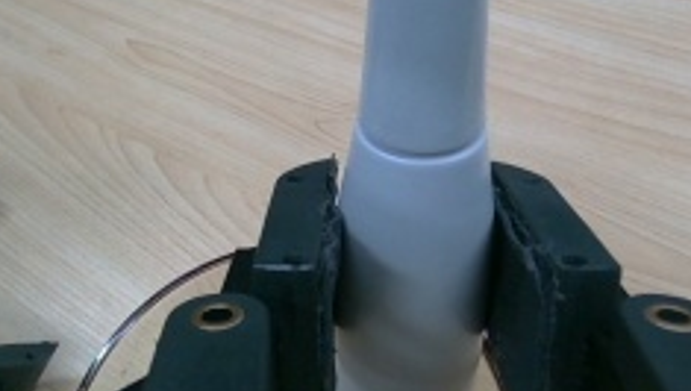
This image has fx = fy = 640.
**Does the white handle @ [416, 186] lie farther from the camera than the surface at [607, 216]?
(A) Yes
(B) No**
B

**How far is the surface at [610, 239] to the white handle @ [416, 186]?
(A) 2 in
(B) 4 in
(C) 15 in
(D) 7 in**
D

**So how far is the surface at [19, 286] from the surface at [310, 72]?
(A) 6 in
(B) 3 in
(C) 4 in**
A

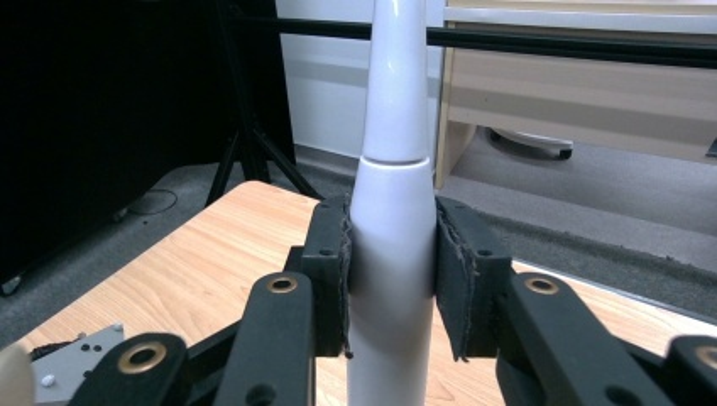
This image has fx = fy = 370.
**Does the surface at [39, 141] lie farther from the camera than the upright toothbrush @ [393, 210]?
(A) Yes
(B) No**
A

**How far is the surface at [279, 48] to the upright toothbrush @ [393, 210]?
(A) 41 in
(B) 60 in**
B

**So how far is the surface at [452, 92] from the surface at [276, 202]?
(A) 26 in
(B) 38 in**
B

